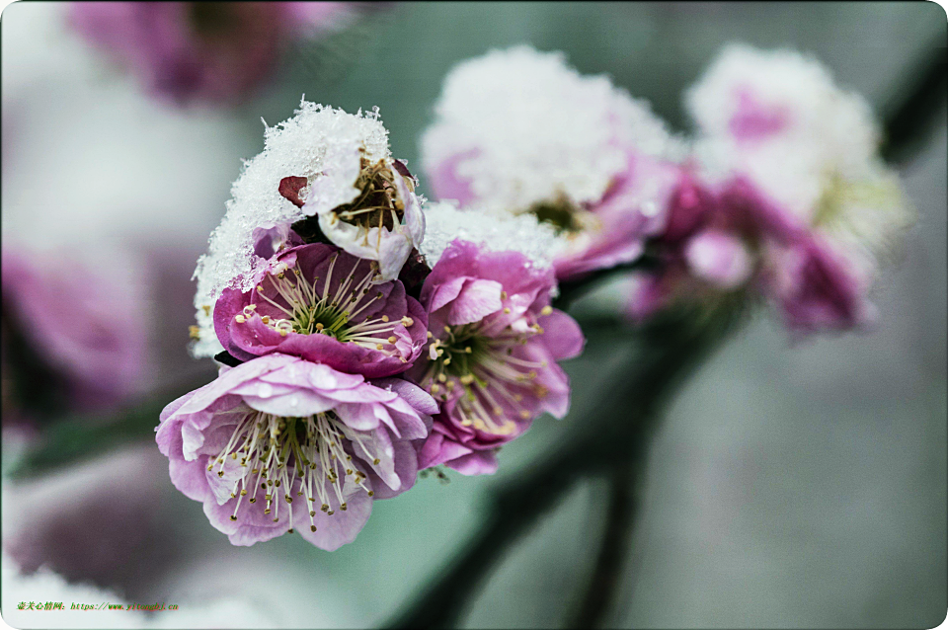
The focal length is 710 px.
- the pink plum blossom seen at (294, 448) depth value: 0.064 metres.
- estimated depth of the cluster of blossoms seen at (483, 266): 0.071 metres.
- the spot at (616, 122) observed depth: 0.103 metres.
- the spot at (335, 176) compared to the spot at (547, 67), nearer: The spot at (335, 176).
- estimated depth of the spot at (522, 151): 0.098 metres.
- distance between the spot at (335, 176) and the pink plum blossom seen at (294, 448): 0.024 metres.
